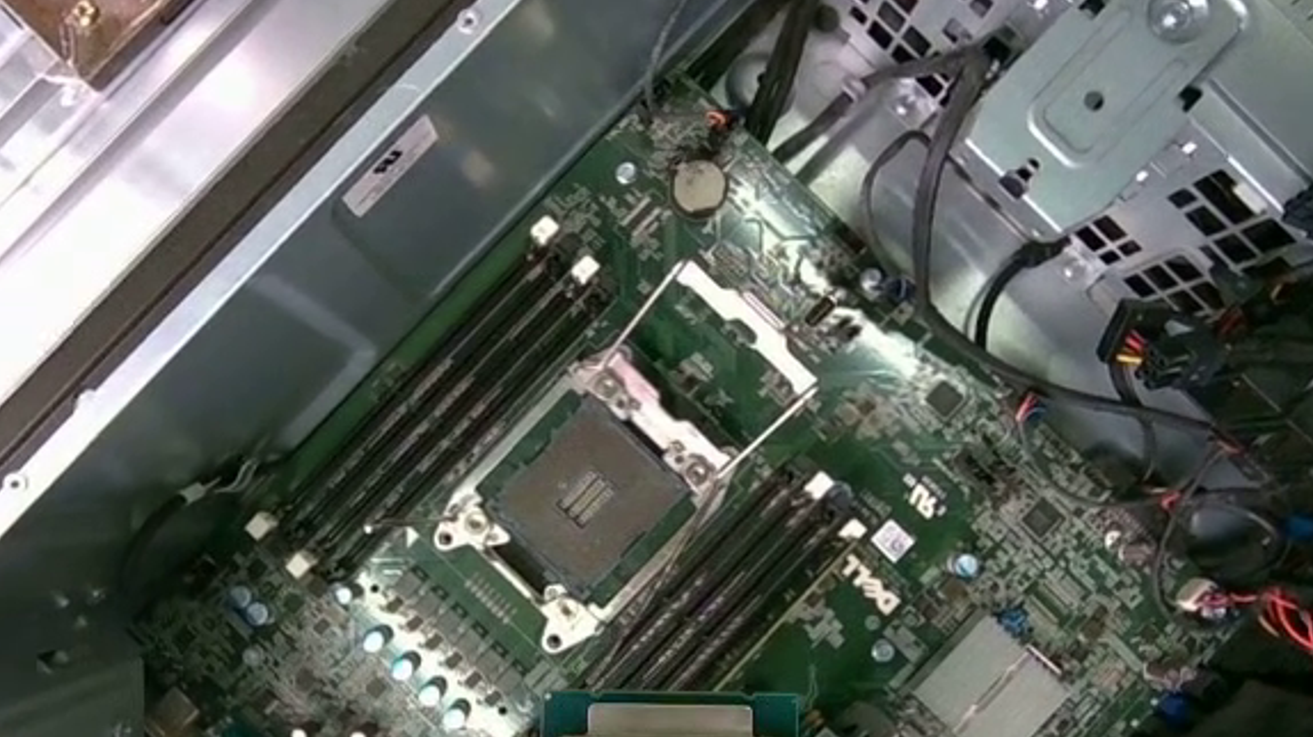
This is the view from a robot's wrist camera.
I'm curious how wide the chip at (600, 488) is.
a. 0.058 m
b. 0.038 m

a

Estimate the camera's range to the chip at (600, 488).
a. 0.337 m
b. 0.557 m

a

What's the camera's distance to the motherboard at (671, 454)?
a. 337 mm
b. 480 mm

a

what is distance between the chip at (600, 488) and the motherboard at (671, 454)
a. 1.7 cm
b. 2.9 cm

b

